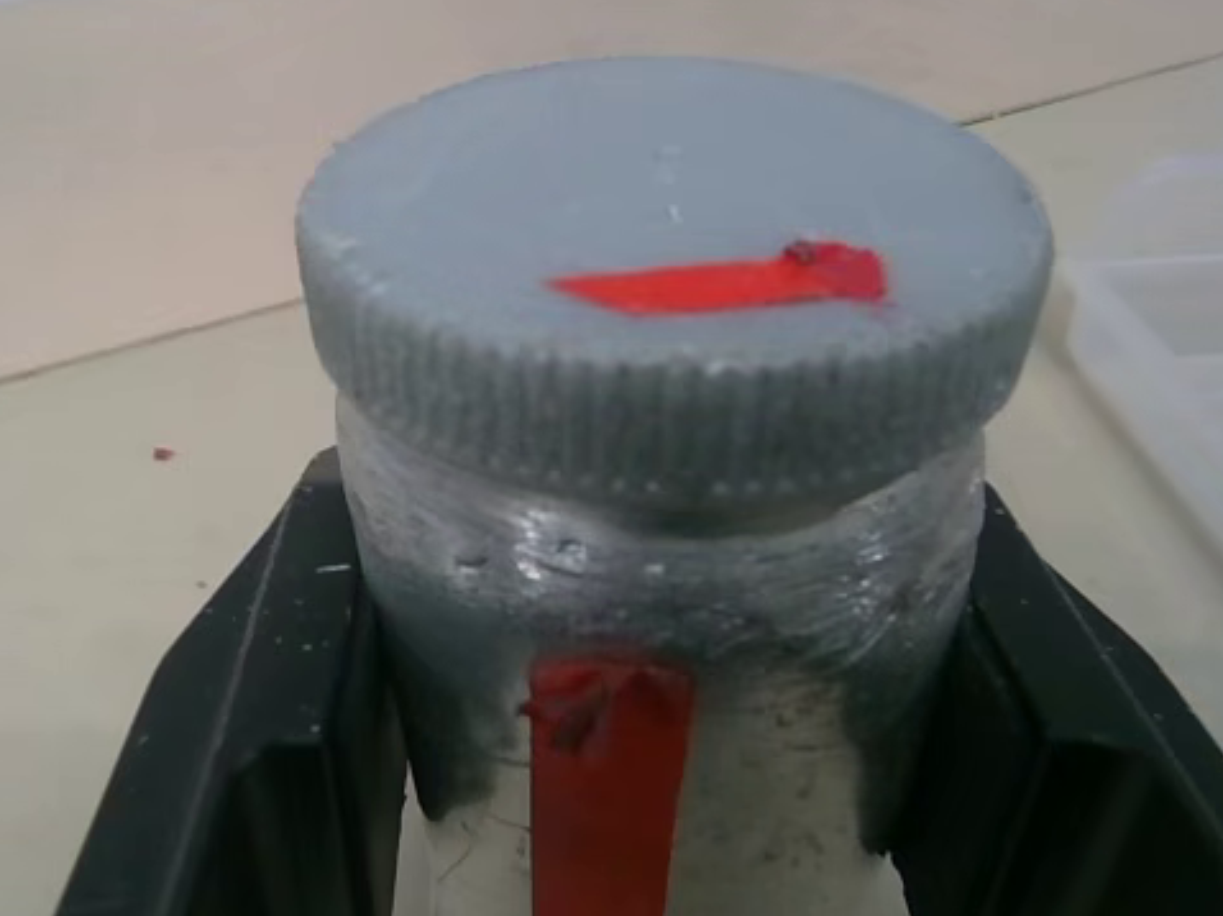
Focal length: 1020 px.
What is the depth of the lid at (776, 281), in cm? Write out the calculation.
Physical size ≈ 4.3 cm
Edges: (305, 281), (1045, 281)
Size in the image = 1045 - 305 = 740 px
Distance = focal length · physical size / size in the image = 1020 · 4.3 / 740 = 5.9 cm
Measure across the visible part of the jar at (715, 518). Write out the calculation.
Physical size ≈ 3.9 cm
Edges: (360, 535), (981, 507)
Size in the image = √((981 - 360)² + (535 - 507)²) = 622 px
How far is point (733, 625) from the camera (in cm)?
5.8
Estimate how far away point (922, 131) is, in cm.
7.1
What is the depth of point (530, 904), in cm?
7.4
